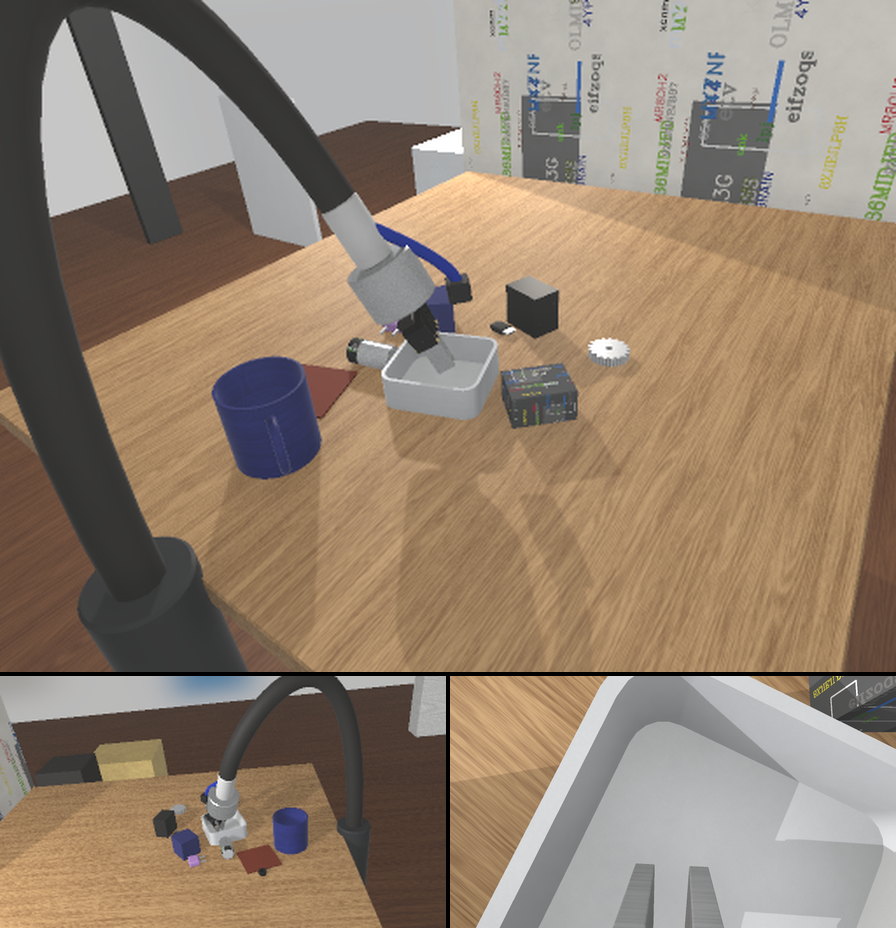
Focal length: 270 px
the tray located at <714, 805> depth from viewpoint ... 9.9 centimeters.
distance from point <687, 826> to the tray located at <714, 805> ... 1.2 centimeters.
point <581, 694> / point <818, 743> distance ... 8.1 centimeters.
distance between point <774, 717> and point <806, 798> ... 4.6 centimeters.
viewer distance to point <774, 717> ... 6.8 centimeters.
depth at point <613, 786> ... 9.7 centimeters.
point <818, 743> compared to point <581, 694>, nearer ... Point <818, 743>.
